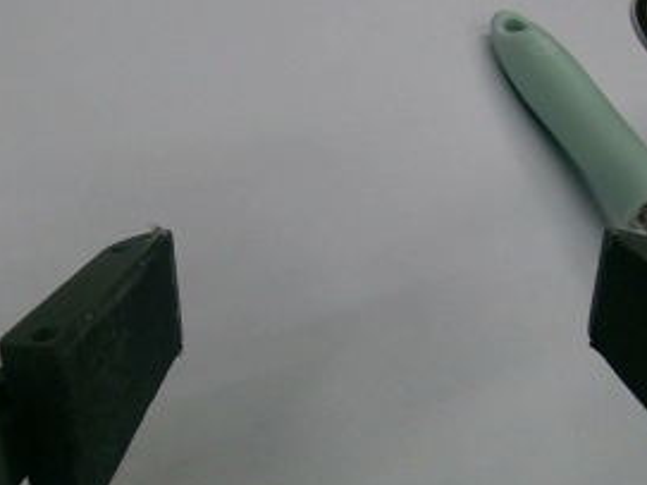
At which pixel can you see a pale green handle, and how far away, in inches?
x=578, y=120, 7.5 in

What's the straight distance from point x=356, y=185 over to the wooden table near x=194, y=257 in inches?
no wooden table visible

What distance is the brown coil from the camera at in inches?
not in view

